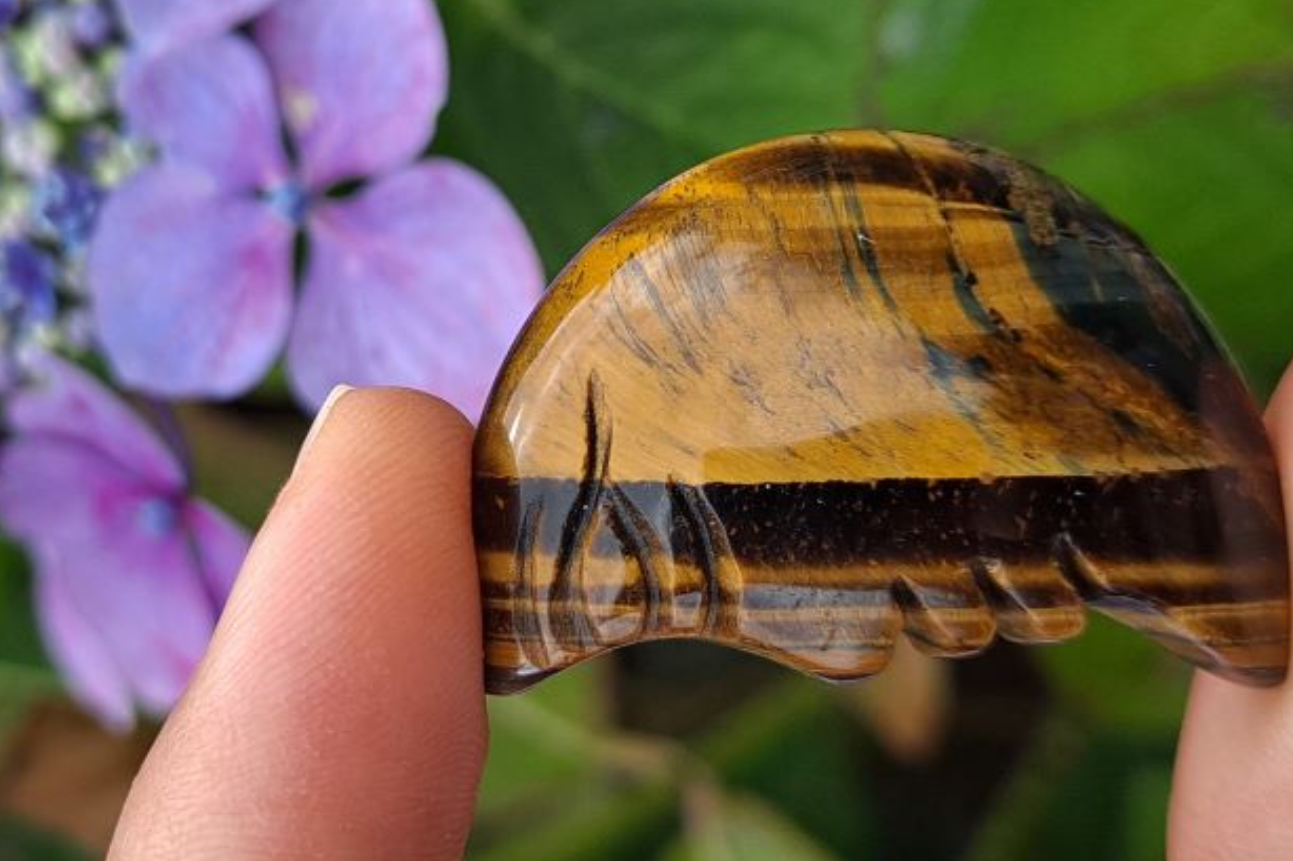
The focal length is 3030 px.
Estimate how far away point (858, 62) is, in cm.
21.2
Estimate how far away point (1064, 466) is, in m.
0.156
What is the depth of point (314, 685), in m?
0.165
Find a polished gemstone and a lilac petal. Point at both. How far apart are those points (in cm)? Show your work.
Polished gemstone: at (872, 430), depth ≈ 15.6 cm
Lilac petal: at (413, 287), depth ≈ 20.8 cm
Difference in the image plane ≈ 2.5 cm
Depth difference = 20.8 − 15.6 = 5.2 cm
Straight-line distance = √(difference in the image plane² + depth difference²) = √(2.5² + 5.2²) = 5.8 cm
